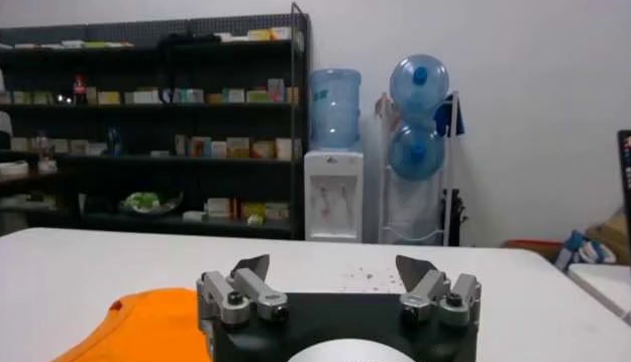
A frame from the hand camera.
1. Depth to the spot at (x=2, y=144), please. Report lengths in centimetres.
224 cm, roughly.
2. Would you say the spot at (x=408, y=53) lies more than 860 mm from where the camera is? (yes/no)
Yes
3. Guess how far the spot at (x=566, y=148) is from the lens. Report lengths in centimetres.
About 182 cm from the camera.
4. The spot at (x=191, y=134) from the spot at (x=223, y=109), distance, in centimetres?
My estimate is 29 cm.
